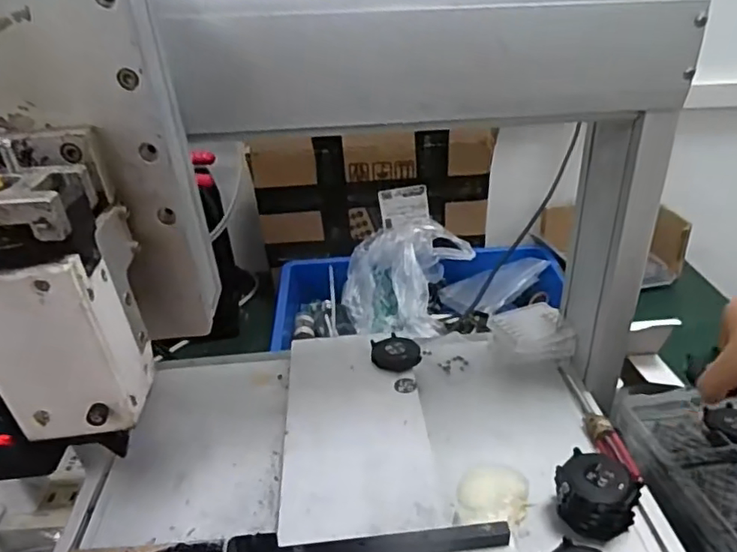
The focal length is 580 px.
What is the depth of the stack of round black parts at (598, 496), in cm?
42.7
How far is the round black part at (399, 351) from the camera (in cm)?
58.5
